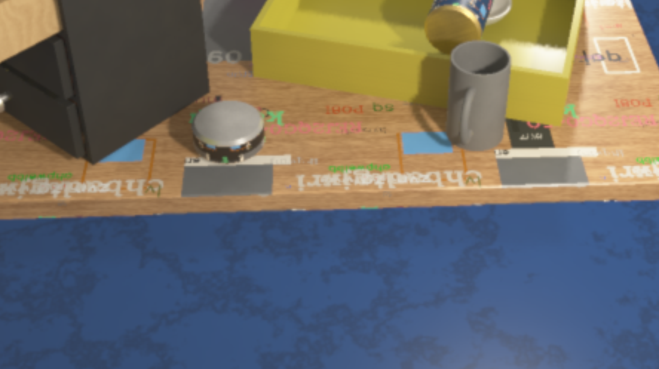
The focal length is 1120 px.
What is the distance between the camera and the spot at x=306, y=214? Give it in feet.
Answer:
7.8ft
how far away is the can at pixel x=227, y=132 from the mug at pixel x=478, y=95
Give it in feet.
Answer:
1.0ft
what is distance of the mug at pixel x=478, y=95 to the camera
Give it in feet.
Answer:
4.2ft
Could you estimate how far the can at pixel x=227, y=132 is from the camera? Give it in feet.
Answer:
4.3ft
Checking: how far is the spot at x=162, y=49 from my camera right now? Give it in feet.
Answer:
4.4ft
